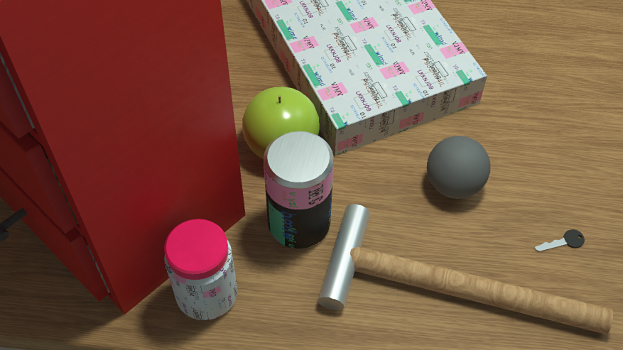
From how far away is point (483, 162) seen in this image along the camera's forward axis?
2.692ft

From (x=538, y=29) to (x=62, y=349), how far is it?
677 mm

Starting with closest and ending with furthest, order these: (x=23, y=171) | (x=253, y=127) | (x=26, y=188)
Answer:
(x=23, y=171), (x=26, y=188), (x=253, y=127)

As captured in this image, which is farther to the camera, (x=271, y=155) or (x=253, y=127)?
(x=253, y=127)

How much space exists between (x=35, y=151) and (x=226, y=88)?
171 mm

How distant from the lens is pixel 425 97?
87.8 centimetres

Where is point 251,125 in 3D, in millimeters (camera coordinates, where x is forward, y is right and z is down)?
(840, -63, -52)

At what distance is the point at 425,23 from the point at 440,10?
9.6 centimetres

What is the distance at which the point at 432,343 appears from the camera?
769 millimetres

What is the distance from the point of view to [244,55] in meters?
0.978

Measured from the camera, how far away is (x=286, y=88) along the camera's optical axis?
0.857m

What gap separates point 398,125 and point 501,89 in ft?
0.482

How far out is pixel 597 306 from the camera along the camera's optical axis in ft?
2.522

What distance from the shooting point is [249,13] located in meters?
1.019

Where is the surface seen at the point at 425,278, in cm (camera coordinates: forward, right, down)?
(78.3, 11.2, 10.2)

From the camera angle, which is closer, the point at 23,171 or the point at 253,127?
the point at 23,171

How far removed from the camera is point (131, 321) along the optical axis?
78.0 cm

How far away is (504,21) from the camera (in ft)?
3.329

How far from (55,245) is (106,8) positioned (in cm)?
32.0

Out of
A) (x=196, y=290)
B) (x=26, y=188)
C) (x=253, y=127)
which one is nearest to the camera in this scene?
(x=26, y=188)

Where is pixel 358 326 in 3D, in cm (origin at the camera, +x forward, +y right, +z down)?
(77.9, 4.6, 14.8)

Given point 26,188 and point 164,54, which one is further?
point 26,188

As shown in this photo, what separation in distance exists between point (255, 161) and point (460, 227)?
0.775 ft
